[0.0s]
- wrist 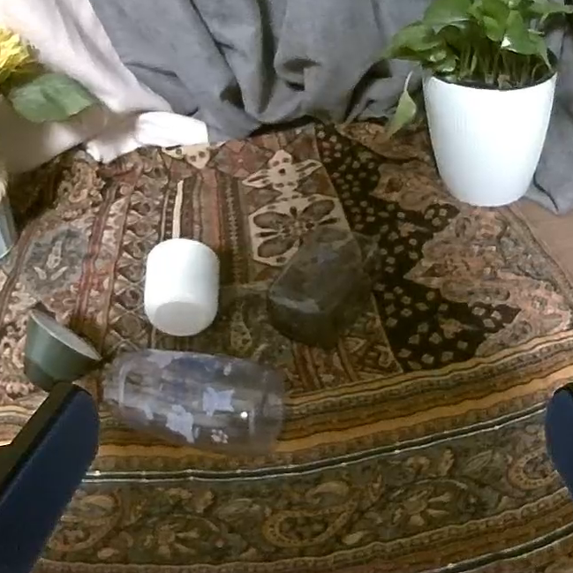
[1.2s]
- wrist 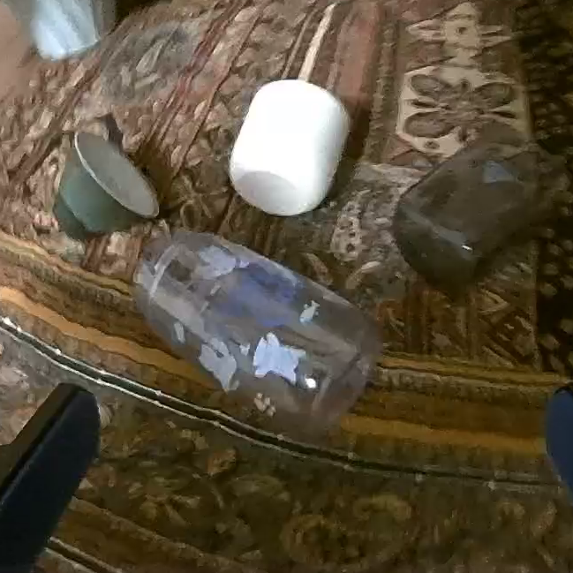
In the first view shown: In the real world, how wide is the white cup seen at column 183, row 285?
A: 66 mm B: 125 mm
A

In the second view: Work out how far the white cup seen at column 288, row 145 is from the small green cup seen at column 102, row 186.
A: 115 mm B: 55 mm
A

